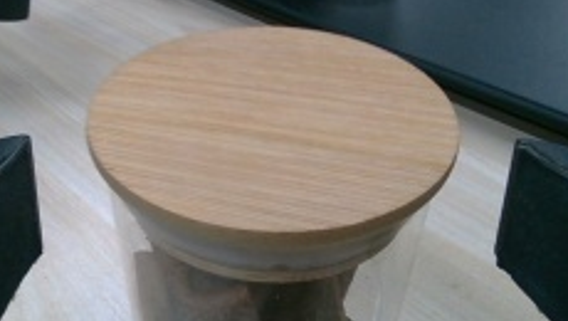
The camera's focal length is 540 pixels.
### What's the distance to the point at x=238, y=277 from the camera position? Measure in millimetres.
88

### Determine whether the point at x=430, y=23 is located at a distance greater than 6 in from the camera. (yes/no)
Yes

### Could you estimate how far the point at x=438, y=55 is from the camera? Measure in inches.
11.5

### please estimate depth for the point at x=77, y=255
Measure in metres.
0.182

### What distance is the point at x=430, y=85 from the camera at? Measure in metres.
0.111

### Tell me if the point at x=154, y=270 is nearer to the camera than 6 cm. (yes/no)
No

